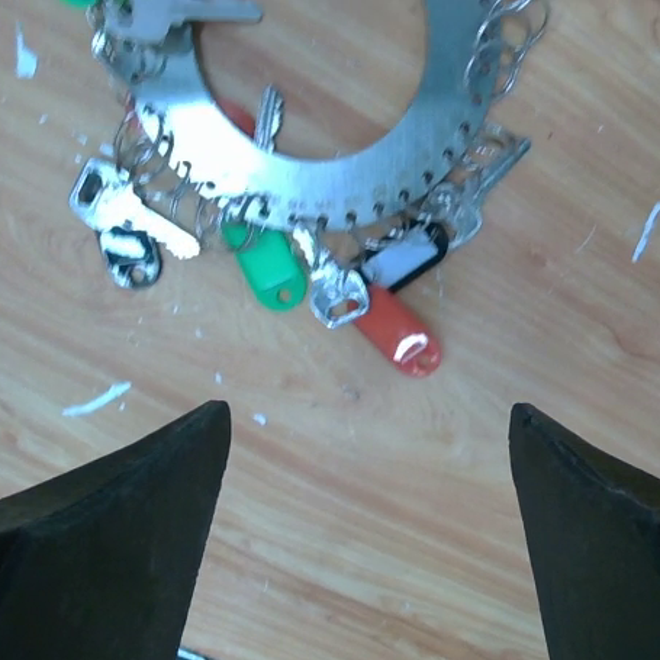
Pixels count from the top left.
Q1. How far is the small key at (103, 200) from where the picture was taken? Round it. Tell me briefly.
A1. Somewhere near 9 inches.

Q2. Operator check: the small key at (103, 200) left or right of TCP? Tell me briefly.
A2. It's left for the small key at (103, 200).

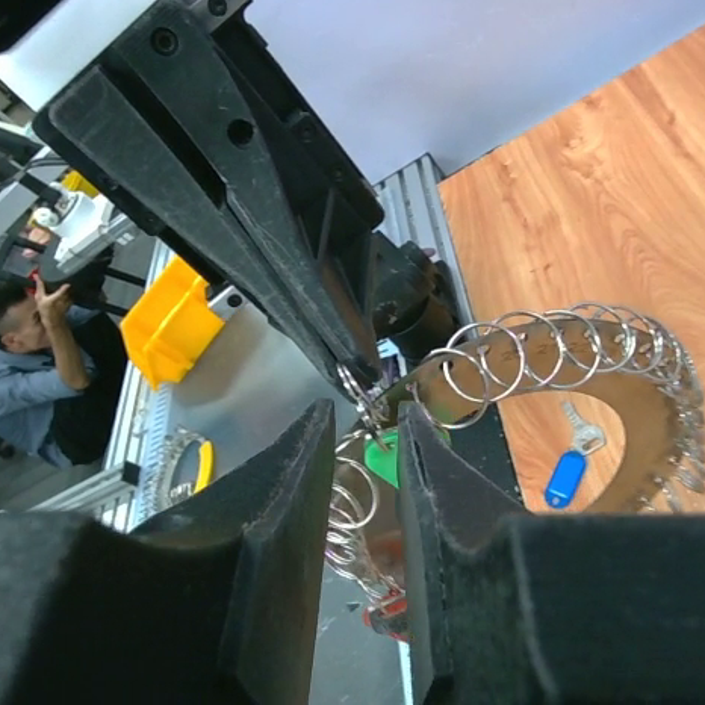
Q3. How far is the blue-tagged key at (571, 466) from where the picture was taken? Round it. Tell me briefly.
A3. Somewhere near 18 inches.

Q4. Operator check: the blue-tagged key at (571, 466) left or right of TCP? Tell me briefly.
A4. It's right for the blue-tagged key at (571, 466).

